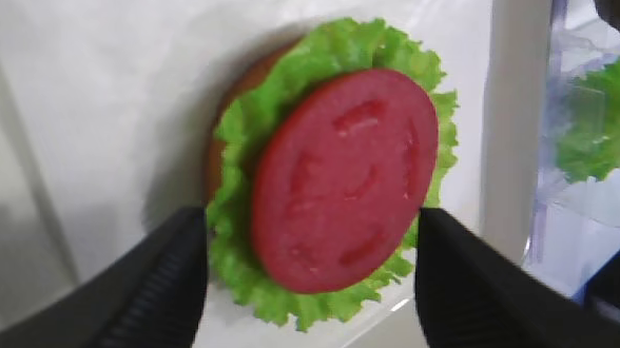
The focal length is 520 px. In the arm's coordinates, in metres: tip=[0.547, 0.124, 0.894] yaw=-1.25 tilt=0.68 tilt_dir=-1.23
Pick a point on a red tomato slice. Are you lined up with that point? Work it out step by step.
Red tomato slice: at (342, 175)
Going straight down, the gripper lands at: (217, 178)
Gap right in the picture ≈ 0.040 m
Gap up in the picture ≈ -0.008 m
Picture right, in the arm's axes = (cos(yaw), sin(yaw)) = (cos(-1.25), sin(-1.25)) = (0.315, -0.949)
Picture up, in the arm's axes = (-sin(yaw), cos(yaw)) = (0.949, 0.315)
Move = gap right × picture right + gap up × picture up = 0.040 × (0.315, -0.949) + (-0.008) × (0.949, 0.315) = (0.005, -0.040) m
Goal = tip + move = (0.547, 0.124) + (0.005, -0.040) = (0.552, 0.084) m
Length of the move = √(0.005² + (-0.040)²) = 0.040 m
Lined up (within 0.02 m)? 0.040 ≥ 0.02, so no
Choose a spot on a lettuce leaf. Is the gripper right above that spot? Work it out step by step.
Lettuce leaf: at (252, 246)
Going straight down, the gripper lands at: (217, 178)
Gap right in the picture ≈ 0.010 m
Gap up in the picture ≈ -0.028 m
Picture right, in the arm's axes = (cos(yaw), sin(yaw)) = (cos(-1.25), sin(-1.25)) = (0.315, -0.949)
Picture up, in the arm's axes = (-sin(yaw), cos(yaw)) = (0.949, 0.315)
Move = gap right × picture right + gap up × picture up = 0.010 × (0.315, -0.949) + (-0.028) × (0.949, 0.315) = (-0.023, -0.018) m
Goal = tip + move = (0.547, 0.124) + (-0.023, -0.018) = (0.524, 0.106) m
Length of the move = √((-0.023)² + (-0.018)²) = 0.029 m
Lined up (within 0.02 m)? 0.029 ≥ 0.02, so no
